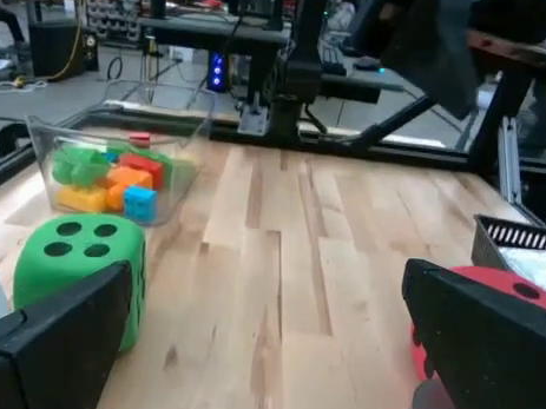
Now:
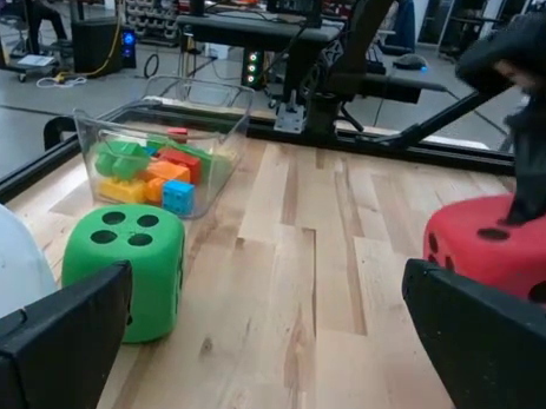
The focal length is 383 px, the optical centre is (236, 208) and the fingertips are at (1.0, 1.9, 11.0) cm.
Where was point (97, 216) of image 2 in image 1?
[51, 227]
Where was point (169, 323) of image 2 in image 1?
[131, 335]
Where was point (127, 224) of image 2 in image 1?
[84, 235]
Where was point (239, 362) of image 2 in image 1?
[205, 370]
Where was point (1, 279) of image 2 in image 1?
out of view
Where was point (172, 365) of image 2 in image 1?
[135, 378]
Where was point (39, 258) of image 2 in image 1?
out of view
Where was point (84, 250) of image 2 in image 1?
[36, 264]
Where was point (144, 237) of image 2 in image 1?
[101, 247]
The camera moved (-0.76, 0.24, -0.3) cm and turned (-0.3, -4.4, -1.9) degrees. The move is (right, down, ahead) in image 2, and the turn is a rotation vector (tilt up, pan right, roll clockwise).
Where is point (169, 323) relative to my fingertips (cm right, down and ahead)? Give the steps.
Match in image 1: (131, 335)
Lens distortion: small
Without the rotation = (131, 335) rotated by (0.3, 4.4, 1.9) degrees = (158, 327)
Shift in x = 158 − 169 = -11 px
Pixels from centre = 158 − 236 = -78 px
Depth = (focal length × move right − pixels from centre × move ahead) / shift = (383 × (-0.76) − (-78) × (-0.3)) / (-11) = (-291.08 − 23.4) / (-11) = -314.48 / (-11) = 28.6 cm
Right of the camera = (x − centre x) × depth / focal length = (169 − 236) × 28.6 / 383 = -5.0 cm
Down from the camera = (y − centre y) × depth / focal length = (323 − 208) × 28.6 / 383 = 8.6 cm
Offset = (right, down, depth) − fingertips = (-5.0, 8.6, 28.6) − (1.0, 1.9, 11.0) = (-6.0, 6.7, 17.6) cm
Between the fingers? no
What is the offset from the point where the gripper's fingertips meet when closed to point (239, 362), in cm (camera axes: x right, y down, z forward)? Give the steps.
Match in image 1: (205, 370)
Lens distortion: small
Without the rotation = (205, 370) rotated by (0.3, 4.4, 1.9) degrees = (229, 366)
Shift in x = 229 − 239 = -10 px
Pixels from centre = 229 − 236 = -7 px
Depth = (focal length × move right − pixels from centre × move ahead) / shift = (383 × (-0.76) − (-7) × (-0.3)) / (-10) = (-291.08 − 2.1) / (-10) = -293.18 / (-10) = 29.3 cm
Right of the camera = (x − centre x) × depth / focal length = (239 − 236) × 29.3 / 383 = 0.2 cm
Down from the camera = (y − centre y) × depth / focal length = (362 − 208) × 29.3 / 383 = 11.8 cm
Offset = (right, down, depth) − fingertips = (0.2, 11.8, 29.3) − (1.0, 1.9, 11.0) = (-0.8, 9.9, 18.3) cm
Between the fingers? no
